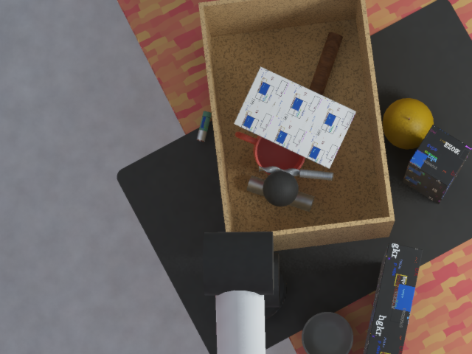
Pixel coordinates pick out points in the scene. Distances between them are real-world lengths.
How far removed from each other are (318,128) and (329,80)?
21.7 centimetres

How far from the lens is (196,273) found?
9.842ft

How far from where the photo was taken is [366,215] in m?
2.999

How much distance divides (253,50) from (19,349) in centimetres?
94.1

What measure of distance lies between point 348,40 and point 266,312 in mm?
481

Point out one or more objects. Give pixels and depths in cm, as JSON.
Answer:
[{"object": "bowl", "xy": [327, 334], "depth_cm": 297.2}]

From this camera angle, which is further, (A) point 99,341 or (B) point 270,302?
(A) point 99,341

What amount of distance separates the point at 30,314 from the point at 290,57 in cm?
92.6

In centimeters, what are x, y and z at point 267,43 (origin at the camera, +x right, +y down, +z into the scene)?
(5.3, -22.4, 304.8)

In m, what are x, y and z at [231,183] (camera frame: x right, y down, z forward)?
(-0.007, 0.010, 3.016)

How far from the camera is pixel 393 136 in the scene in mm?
2958

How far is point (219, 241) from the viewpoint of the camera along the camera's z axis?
241.5cm

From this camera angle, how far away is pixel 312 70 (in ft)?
9.969

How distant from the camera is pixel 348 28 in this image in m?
3.046

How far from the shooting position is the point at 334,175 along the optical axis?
301.1 centimetres

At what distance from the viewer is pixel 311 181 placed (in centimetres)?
301.1

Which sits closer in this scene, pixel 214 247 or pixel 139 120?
pixel 214 247

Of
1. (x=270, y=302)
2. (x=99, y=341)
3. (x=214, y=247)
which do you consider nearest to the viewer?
(x=214, y=247)
